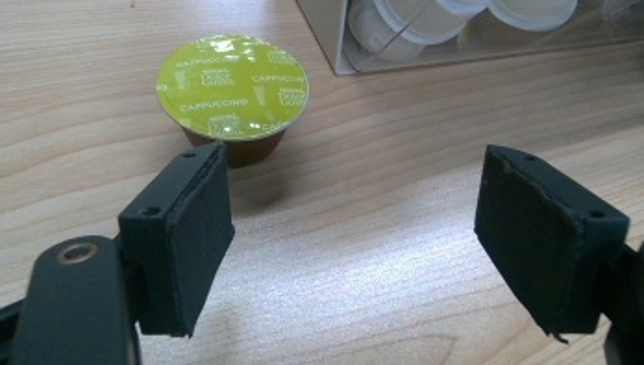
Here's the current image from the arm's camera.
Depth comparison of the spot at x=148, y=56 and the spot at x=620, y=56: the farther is the spot at x=620, y=56.
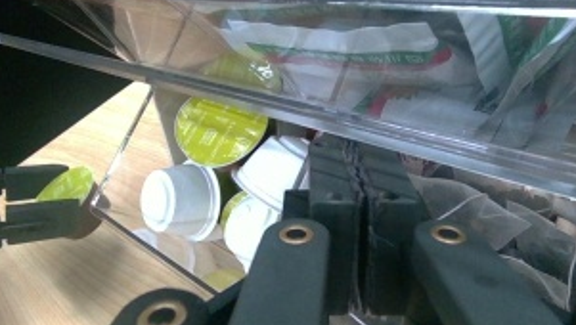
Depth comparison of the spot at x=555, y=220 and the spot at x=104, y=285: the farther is the spot at x=104, y=285.
